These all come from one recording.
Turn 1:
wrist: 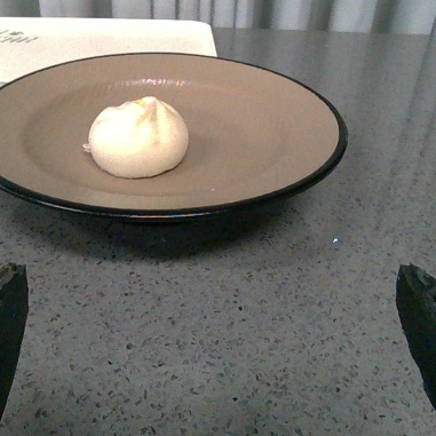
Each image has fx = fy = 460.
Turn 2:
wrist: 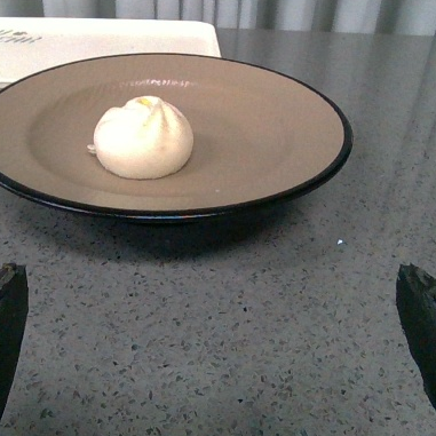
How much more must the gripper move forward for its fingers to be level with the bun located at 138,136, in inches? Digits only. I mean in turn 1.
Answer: 5.9
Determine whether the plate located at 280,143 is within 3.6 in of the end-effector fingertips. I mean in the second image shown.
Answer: No
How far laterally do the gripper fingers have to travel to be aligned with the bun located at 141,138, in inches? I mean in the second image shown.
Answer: left: 0.8
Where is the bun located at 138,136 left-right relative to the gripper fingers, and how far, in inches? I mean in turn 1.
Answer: left: 0.9
